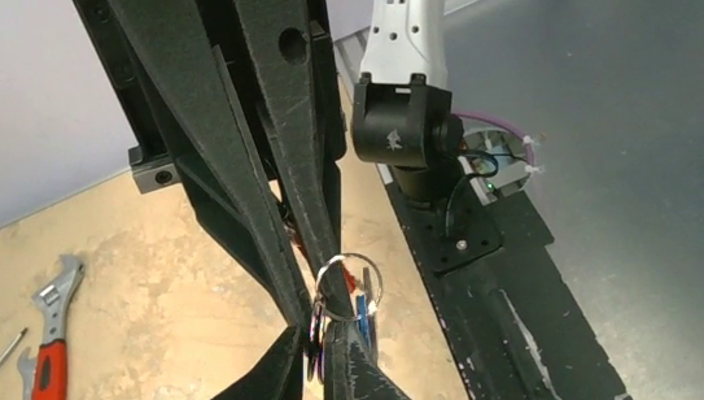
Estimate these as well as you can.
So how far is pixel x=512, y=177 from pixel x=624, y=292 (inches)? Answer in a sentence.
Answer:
I get 6.1 inches.
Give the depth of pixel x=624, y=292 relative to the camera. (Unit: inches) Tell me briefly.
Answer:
Roughly 18.1 inches from the viewpoint.
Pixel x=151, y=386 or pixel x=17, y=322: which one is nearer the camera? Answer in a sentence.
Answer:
The nearer one is pixel x=151, y=386.
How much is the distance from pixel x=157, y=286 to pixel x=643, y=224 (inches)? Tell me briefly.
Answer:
19.8 inches
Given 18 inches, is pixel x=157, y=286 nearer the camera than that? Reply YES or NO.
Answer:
NO
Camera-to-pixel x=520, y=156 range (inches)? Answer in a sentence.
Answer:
I'd estimate 22.3 inches.
